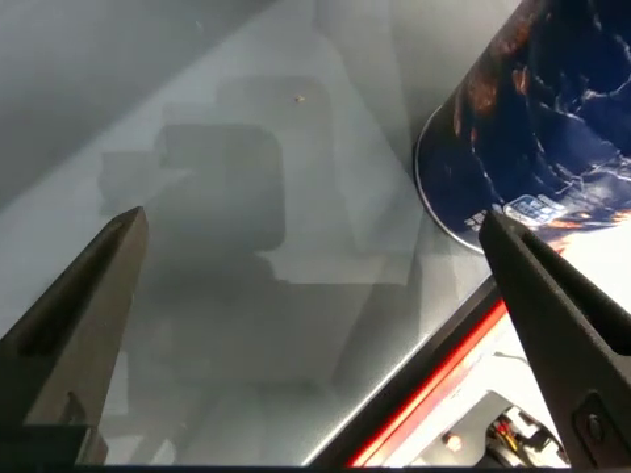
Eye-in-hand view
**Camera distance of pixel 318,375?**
Around 5.8 inches

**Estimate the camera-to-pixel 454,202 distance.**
Around 5.7 inches

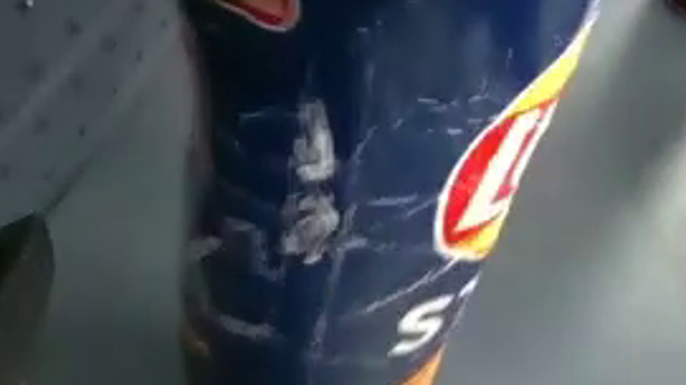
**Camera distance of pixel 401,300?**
Around 5.5 inches

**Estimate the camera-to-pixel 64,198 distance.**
Around 13.1 inches

